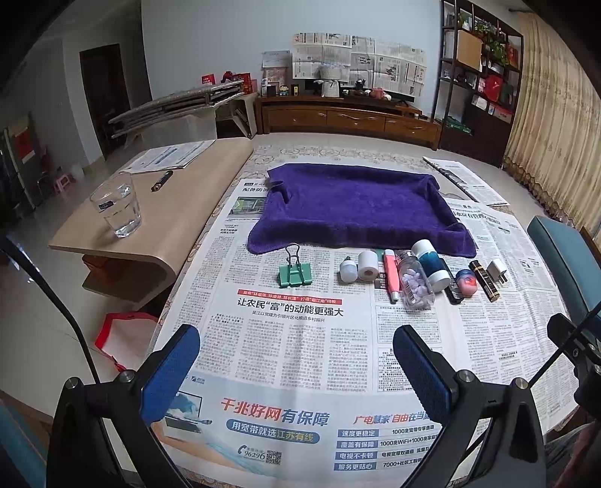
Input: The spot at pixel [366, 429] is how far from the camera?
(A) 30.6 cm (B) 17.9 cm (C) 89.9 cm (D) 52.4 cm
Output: B
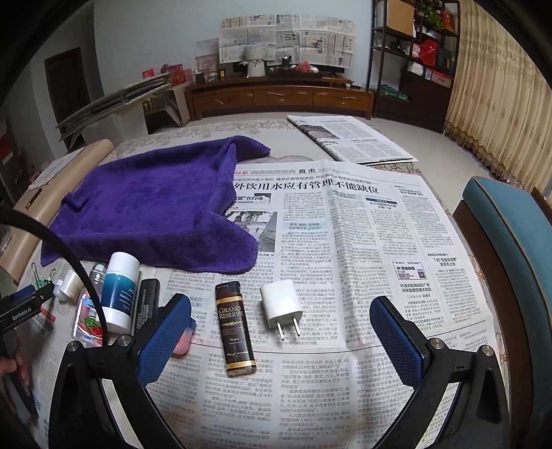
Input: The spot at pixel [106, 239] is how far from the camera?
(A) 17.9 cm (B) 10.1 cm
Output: A
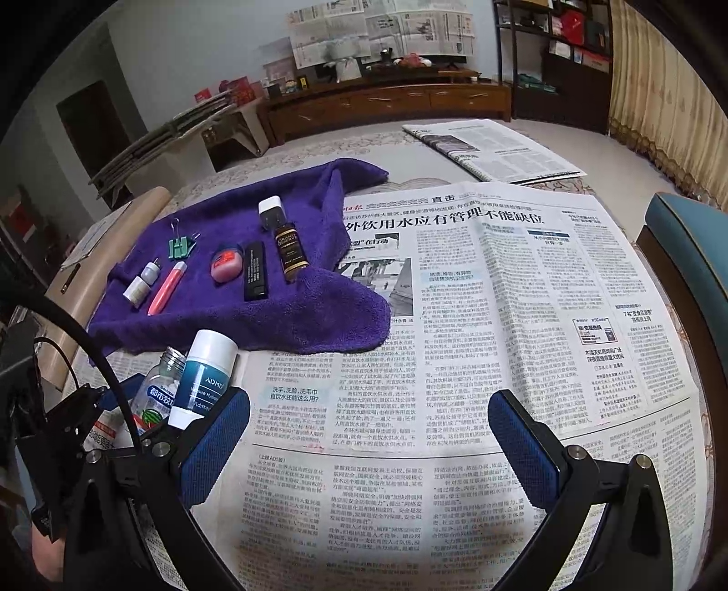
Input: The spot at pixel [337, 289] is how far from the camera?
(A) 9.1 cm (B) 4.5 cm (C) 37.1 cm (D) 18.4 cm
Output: D
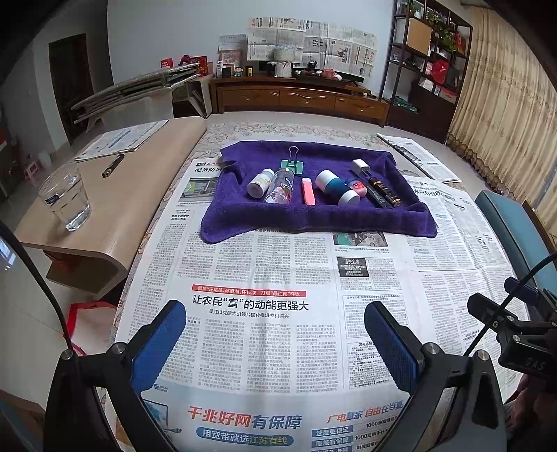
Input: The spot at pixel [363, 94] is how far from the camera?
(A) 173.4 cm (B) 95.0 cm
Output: A
